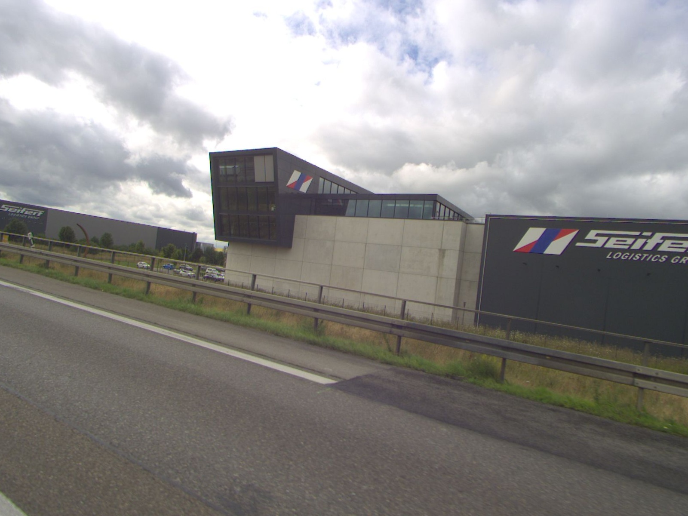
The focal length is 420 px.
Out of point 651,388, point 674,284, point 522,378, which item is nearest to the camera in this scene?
point 651,388

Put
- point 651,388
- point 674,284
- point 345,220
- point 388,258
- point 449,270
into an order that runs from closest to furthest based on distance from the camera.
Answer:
point 651,388, point 674,284, point 449,270, point 388,258, point 345,220

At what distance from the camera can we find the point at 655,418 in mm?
15770

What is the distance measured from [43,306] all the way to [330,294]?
211ft

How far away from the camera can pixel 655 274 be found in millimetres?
49565

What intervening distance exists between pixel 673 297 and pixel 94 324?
192 ft

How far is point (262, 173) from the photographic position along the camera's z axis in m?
75.0

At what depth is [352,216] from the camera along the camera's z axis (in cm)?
7101

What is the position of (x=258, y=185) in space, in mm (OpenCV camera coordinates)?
(-15264, -12469, 75612)

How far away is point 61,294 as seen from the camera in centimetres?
1017

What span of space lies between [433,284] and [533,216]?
1597 centimetres

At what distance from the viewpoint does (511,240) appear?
5795cm

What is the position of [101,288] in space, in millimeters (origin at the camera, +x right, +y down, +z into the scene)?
(-7214, 871, 12401)

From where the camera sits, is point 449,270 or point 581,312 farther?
point 449,270

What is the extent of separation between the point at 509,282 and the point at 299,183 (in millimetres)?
39670

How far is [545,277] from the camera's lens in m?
55.5

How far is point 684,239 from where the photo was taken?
1911 inches

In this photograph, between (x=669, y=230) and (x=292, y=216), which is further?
(x=292, y=216)

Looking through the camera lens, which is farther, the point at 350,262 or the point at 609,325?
the point at 350,262

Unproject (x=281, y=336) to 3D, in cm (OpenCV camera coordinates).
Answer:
(-134, 163, 910)

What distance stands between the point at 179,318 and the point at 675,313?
186ft

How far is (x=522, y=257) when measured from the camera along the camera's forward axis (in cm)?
5711

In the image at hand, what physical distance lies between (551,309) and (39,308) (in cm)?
5706
